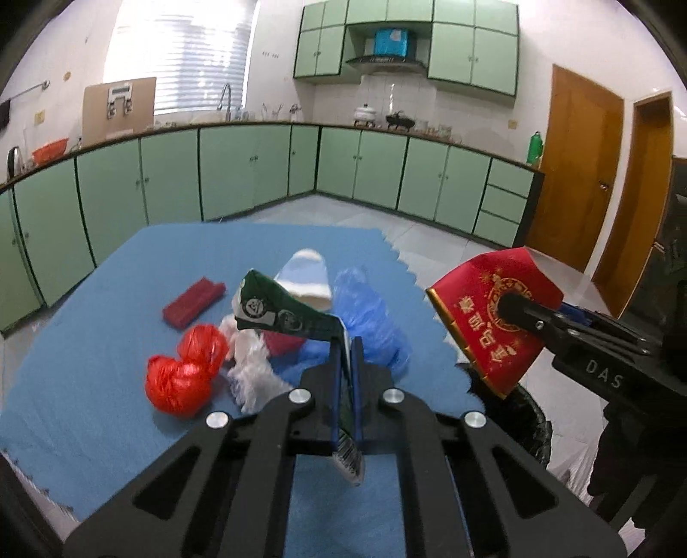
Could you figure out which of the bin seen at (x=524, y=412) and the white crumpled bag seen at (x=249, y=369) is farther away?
the bin

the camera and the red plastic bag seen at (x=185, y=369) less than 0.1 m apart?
no

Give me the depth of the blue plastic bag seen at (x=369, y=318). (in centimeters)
21.9 cm

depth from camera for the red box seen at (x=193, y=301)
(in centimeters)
27.7 cm

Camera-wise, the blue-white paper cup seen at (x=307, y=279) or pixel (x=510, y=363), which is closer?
pixel (x=510, y=363)

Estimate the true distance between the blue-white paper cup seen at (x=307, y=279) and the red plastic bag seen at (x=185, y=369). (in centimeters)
16.7 cm

